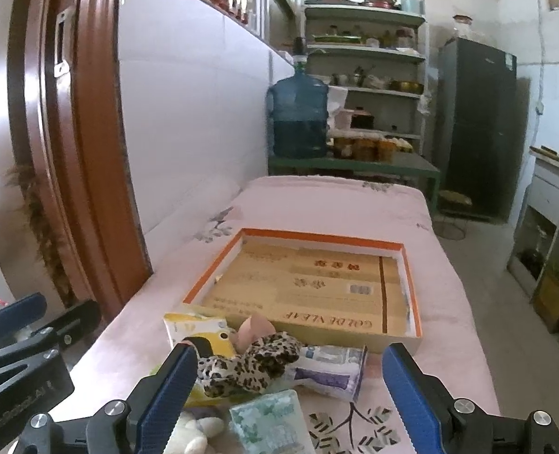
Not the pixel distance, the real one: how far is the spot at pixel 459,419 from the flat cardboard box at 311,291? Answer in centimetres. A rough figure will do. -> roughly 35 centimetres
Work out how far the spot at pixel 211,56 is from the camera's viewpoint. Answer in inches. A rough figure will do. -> roughly 26 inches
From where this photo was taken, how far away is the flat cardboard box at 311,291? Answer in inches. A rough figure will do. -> roughly 16 inches
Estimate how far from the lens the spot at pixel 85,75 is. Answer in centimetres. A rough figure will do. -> roughly 29 centimetres
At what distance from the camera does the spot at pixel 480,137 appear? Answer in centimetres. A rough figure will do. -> roughly 184 centimetres
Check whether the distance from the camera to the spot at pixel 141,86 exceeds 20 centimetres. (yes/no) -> yes
